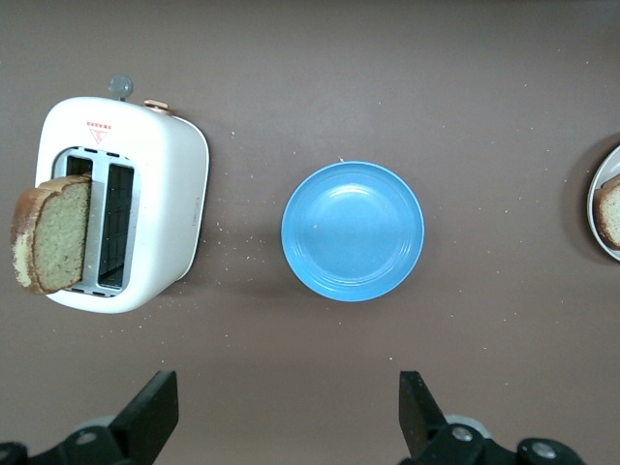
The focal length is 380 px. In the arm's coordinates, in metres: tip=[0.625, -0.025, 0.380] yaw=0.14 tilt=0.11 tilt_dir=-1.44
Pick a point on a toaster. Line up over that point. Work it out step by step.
Toaster: at (145, 155)
Going straight down, the gripper lands at: (306, 227)
Gap right in the image ~ -0.153 m
Gap up in the image ~ 0.101 m
Image right, in the arm's axes = (cos(yaw), sin(yaw)) = (cos(0.14), sin(0.14)) = (0.990, 0.140)
Image up, in the arm's axes = (-sin(yaw), cos(yaw)) = (-0.140, 0.990)
Move = gap right * image right + gap up * image up = -0.153 * (0.990, 0.140) + 0.101 * (-0.140, 0.990) = (-0.166, 0.079) m
Target = tip + move = (0.625, -0.025) + (-0.166, 0.079) = (0.459, 0.054) m
Distance to move = sqrt((-0.166)**2 + 0.079**2) = 0.184 m
Lined up to begin with (within 0.02 m)? 0.184 >= 0.02, so no
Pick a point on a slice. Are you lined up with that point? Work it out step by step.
Slice: at (50, 217)
Going straight down, the gripper lands at: (306, 227)
Gap right in the image ~ -0.218 m
Gap up in the image ~ 0.050 m
Image right, in the arm's axes = (cos(yaw), sin(yaw)) = (cos(0.14), sin(0.14)) = (0.990, 0.140)
Image up, in the arm's axes = (-sin(yaw), cos(yaw)) = (-0.140, 0.990)
Move = gap right * image right + gap up * image up = -0.218 * (0.990, 0.140) + 0.050 * (-0.140, 0.990) = (-0.223, 0.019) m
Target = tip + move = (0.625, -0.025) + (-0.223, 0.019) = (0.402, -0.006) m
Distance to move = sqrt((-0.223)**2 + 0.019**2) = 0.224 m
Lined up (within 0.02 m)? 0.224 >= 0.02, so no
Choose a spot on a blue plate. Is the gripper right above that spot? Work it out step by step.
Blue plate: at (354, 220)
Going straight down, the gripper lands at: (306, 227)
Gap right in the image ~ 0.068 m
Gap up in the image ~ 0.009 m
Image right, in the arm's axes = (cos(yaw), sin(yaw)) = (cos(0.14), sin(0.14)) = (0.990, 0.140)
Image up, in the arm's axes = (-sin(yaw), cos(yaw)) = (-0.140, 0.990)
Move = gap right * image right + gap up * image up = 0.068 * (0.990, 0.140) + 0.009 * (-0.140, 0.990) = (0.066, 0.018) m
Target = tip + move = (0.625, -0.025) + (0.066, 0.018) = (0.691, -0.007) m
Distance to move = sqrt(0.066**2 + 0.018**2) = 0.068 m
Lined up (within 0.02 m)? 0.068 >= 0.02, so no
